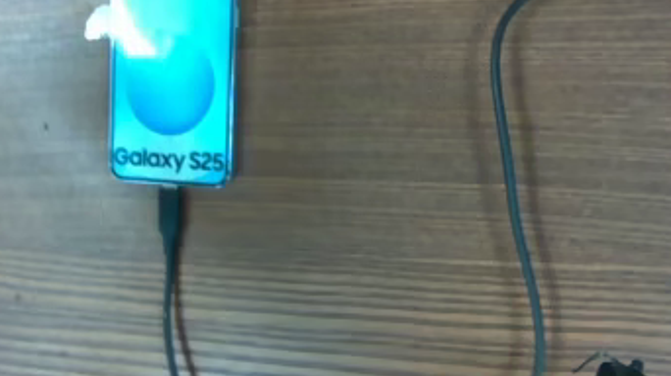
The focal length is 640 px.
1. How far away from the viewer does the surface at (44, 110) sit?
Somewhere near 34.4 centimetres.
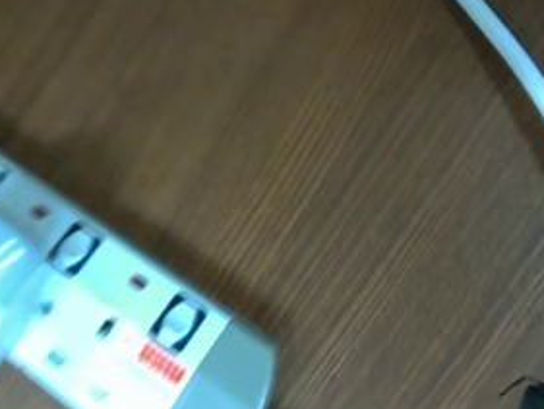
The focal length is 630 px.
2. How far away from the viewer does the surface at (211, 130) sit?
Somewhere near 27.8 centimetres.
